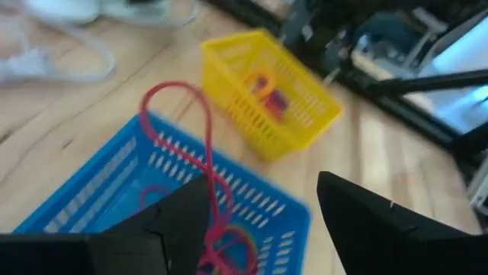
tool tip to the blue slotted plastic bin near (95, 199) along axis ... 1.8 in
the blue slotted plastic bin near (95, 199) lateral side ... left
gap fingertips the yellow bin near (246, 53) ... 10.2 in
Tool tip up/down in camera frame to the blue slotted plastic bin near (95, 199) ... down
